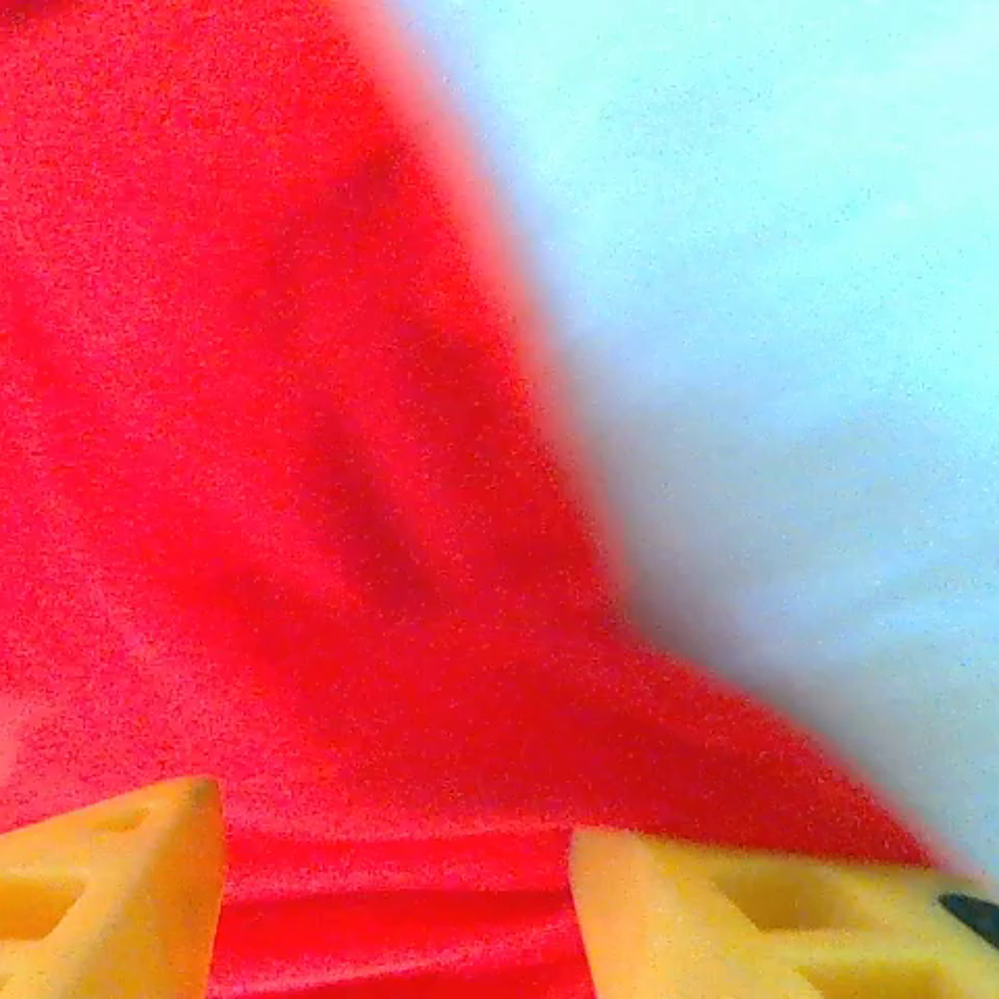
Input: Do I correct left or right to get aligned with the red cloth located at (221, 481)?
[A] right
[B] left
Output: B
Input: In this picture, how far from the camera is the red cloth located at (221, 481)?
[A] 5.8 cm
[B] 8.4 cm
[C] 17.9 cm
[D] 12.3 cm
Output: D
